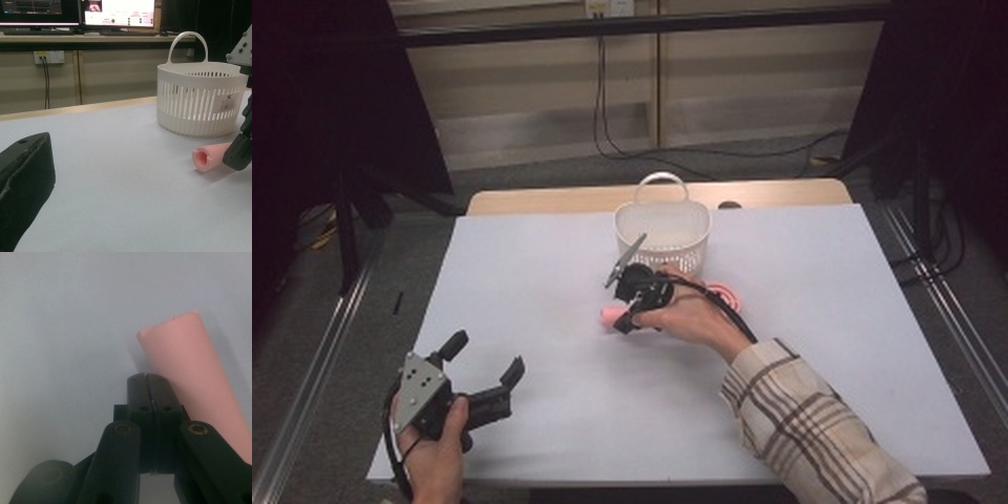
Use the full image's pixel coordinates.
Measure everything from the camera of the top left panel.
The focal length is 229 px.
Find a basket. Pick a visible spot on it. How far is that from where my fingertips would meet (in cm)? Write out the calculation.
Where the fingertips would meet: at (158, 141), depth ≈ 11.4 cm
Basket: at (199, 100), depth ≈ 34.1 cm
Forward = object depth - fingertip depth = 34.1 - 11.4 = 22.7 cm
Right of the fingertips ≈ 8.1 cm
Down from the fingertips ≈ -4.6 cm
Straight-line distance = √(forward² + right² + down²) = √(22.7² + 8.1² + (-4.6)²) = 24.5 cm
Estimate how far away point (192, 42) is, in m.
1.633
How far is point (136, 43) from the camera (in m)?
1.568
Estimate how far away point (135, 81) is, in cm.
168.3
